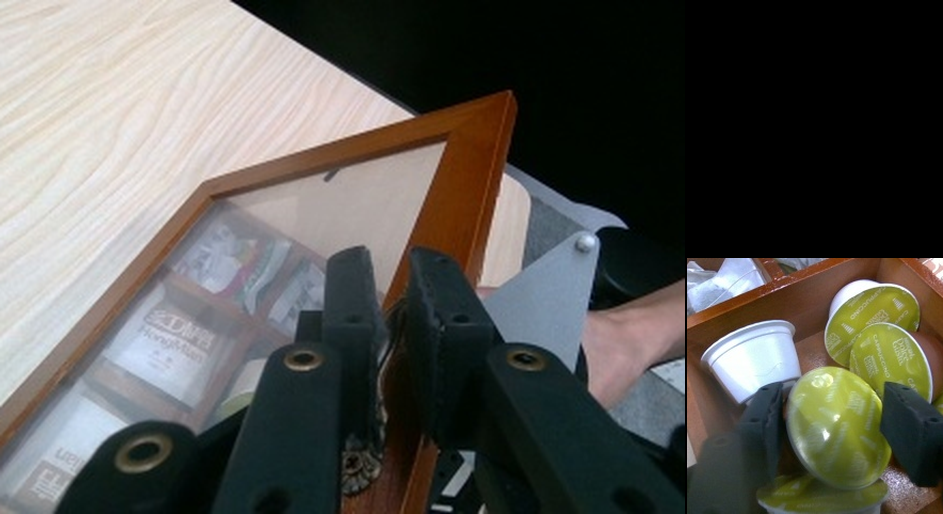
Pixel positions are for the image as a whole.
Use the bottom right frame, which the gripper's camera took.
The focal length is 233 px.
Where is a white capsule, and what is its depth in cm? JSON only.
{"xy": [753, 359], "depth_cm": 10.6}
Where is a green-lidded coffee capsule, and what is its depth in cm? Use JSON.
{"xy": [834, 426], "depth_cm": 8.3}
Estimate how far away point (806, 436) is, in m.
0.083
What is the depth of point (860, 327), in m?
0.125
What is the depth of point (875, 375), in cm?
11.0
